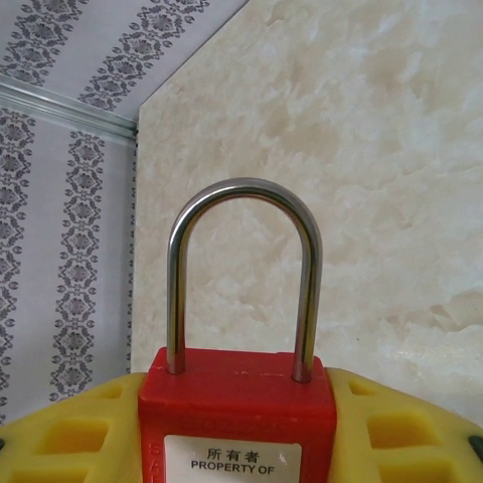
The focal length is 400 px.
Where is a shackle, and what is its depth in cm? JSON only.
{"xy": [258, 188], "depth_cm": 7.1}
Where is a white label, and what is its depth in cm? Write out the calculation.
Position in the image: (206, 460)
Endpoints: (165, 459), (300, 459)
Apparent size = 300 - 165 = 135 px
Physical size: about 2.6 cm
Distance from the camera = focal length * physical size / apparent size = 400 * 2.6 / 135 = 7.7 cm
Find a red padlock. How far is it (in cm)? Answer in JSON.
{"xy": [226, 415], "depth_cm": 7.3}
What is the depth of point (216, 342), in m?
0.487
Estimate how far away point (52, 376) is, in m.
0.654
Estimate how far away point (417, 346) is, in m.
0.298
